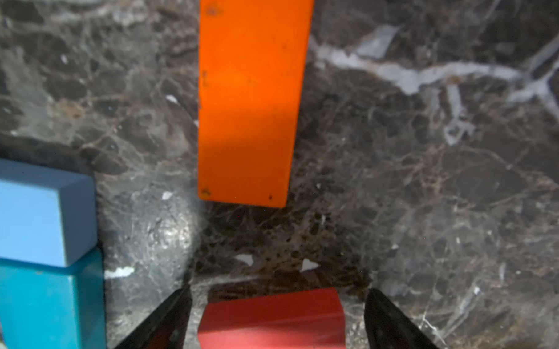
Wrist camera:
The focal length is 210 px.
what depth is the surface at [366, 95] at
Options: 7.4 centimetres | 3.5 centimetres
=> 7.4 centimetres
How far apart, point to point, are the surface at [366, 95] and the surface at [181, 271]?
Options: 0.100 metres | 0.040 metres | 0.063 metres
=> 0.100 metres
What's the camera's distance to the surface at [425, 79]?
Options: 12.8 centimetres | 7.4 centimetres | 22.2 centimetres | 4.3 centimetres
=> 7.4 centimetres
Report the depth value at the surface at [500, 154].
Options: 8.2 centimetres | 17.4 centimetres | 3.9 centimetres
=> 8.2 centimetres
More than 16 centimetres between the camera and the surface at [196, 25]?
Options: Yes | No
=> No
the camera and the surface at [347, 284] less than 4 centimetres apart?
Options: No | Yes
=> No
